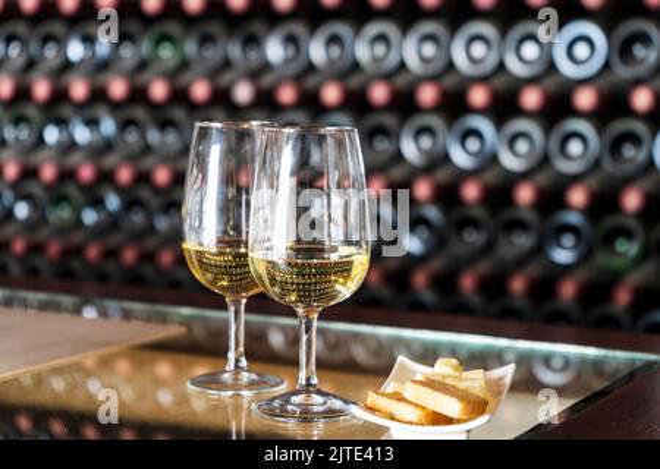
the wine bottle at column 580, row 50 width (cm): 6.8
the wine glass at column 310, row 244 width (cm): 7.2
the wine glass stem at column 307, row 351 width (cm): 1.0
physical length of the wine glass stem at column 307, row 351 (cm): 5.0
